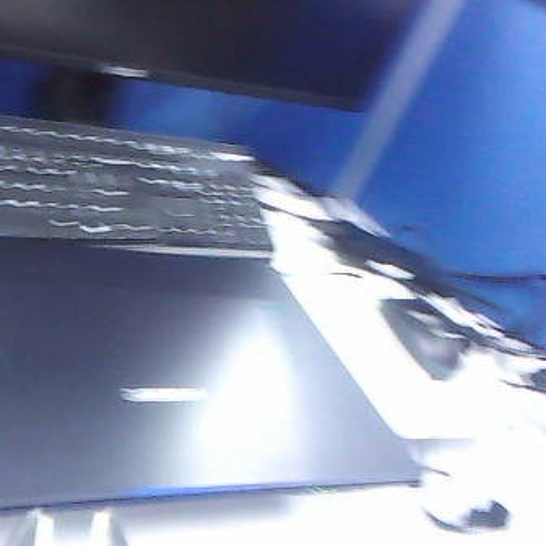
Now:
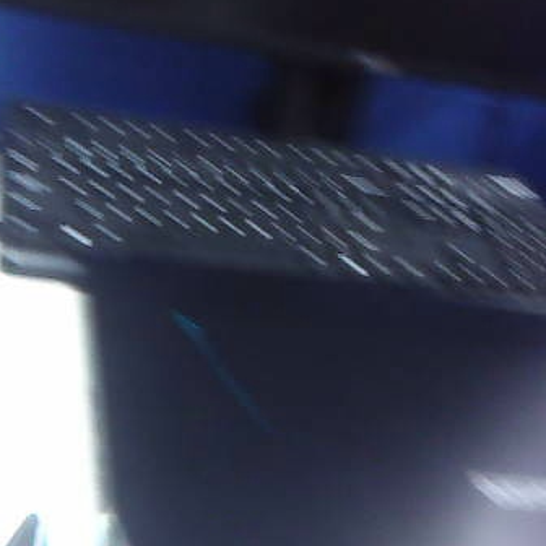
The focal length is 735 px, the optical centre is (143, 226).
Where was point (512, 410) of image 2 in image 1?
[174, 339]
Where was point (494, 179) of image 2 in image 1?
[217, 151]
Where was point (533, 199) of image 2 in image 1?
[247, 163]
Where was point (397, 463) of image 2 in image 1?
[84, 382]
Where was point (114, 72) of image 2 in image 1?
out of view
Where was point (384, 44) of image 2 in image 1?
[126, 56]
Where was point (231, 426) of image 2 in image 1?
out of view
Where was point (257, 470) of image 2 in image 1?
out of view
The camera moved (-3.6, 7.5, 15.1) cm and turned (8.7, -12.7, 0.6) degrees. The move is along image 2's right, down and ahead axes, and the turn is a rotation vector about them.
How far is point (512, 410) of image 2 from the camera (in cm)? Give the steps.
Match in image 1: (174, 339)
Lens distortion: small
Corrected for the turn = (174, 339) rotated by (-8.7, 12.7, -0.6) degrees = (348, 462)
Shift in x = 348 − 512 = -164 px
Pixels from centre = 348 − 143 = 205 px
Depth = (focal length × move right − pixels from centre × move ahead) / shift = (735 × (-3.6) − 205 × 15.1) / (-164) = (-2646 − 3095.5) / (-164) = -5741.5 / (-164) = 35.0 cm
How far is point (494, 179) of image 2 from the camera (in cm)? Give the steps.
Match in image 1: (217, 151)
Lens distortion: small
Corrected for the turn = (217, 151) rotated by (-8.7, 12.7, -0.6) degrees = (388, 261)
Shift in x = 388 − 494 = -106 px
Pixels from centre = 388 − 143 = 245 px
Depth = (focal length × move right − pixels from centre × move ahead) / shift = (735 × (-3.6) − 245 × 15.1) / (-106) = (-2646 − 3699.5) / (-106) = -6345.5 / (-106) = 59.9 cm
